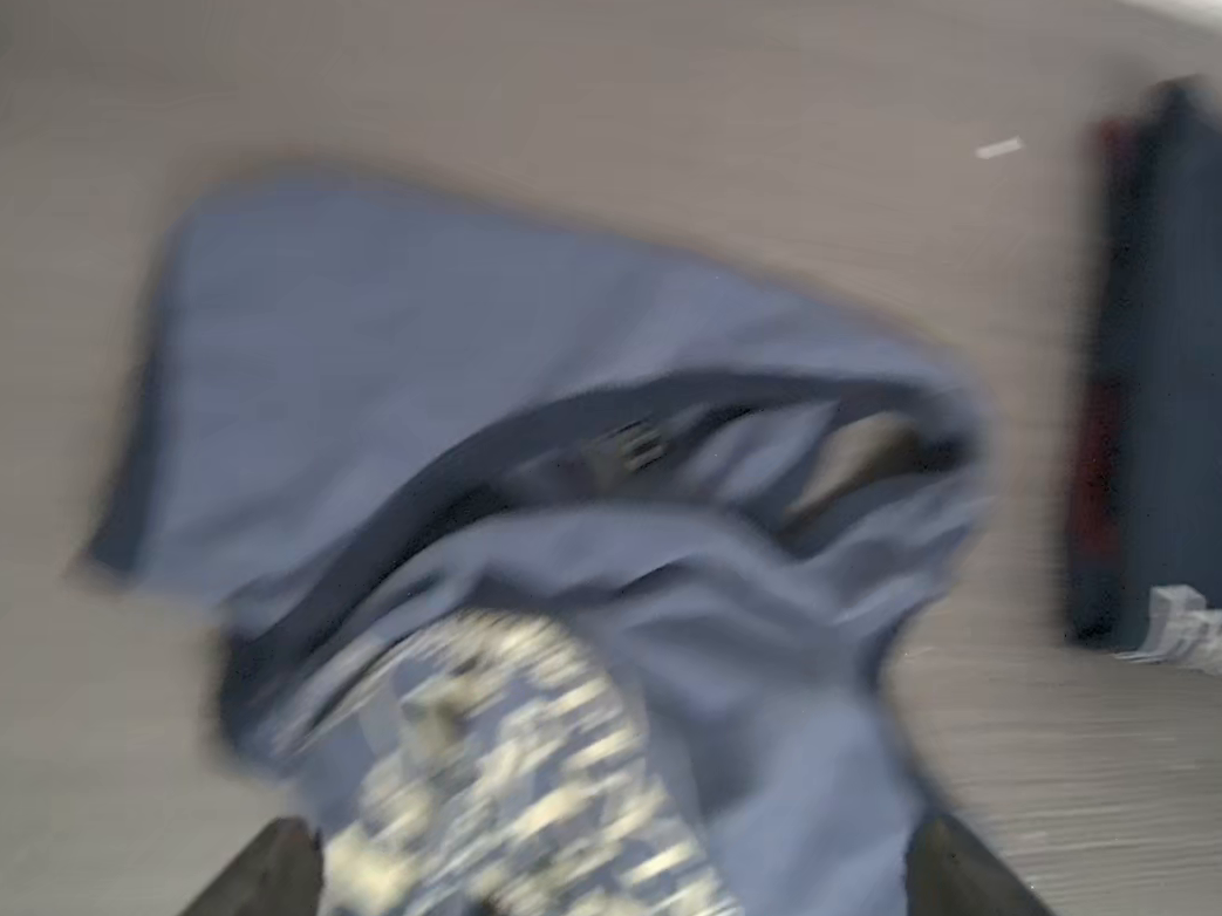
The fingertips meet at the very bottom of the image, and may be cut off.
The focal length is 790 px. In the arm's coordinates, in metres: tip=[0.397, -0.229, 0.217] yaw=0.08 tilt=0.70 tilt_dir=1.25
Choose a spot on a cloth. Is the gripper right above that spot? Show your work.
Cloth: at (428, 329)
Spot straight below the gripper: (427, 693)
Error right in the picture ≈ 0.002 m
Error up in the picture ≈ 0.119 m
Picture right, in the arm's axes = (cos(yaw), sin(yaw)) = (cos(0.08), sin(0.08)) = (0.997, 0.080)
Picture up, in the arm's axes = (-sin(yaw), cos(yaw)) = (-0.080, 0.997)
Move = error right × picture right + error up × picture up = 0.002 × (0.997, 0.080) + 0.119 × (-0.080, 0.997) = (-0.008, 0.119) m
New position = tip + move = (0.397, -0.229) + (-0.008, 0.119) = (0.389, -0.110) m
Distance to move = √((-0.008)² + 0.119²) = 0.119 m
Lined up (within 0.02 m)? 0.119 ≥ 0.02, so no
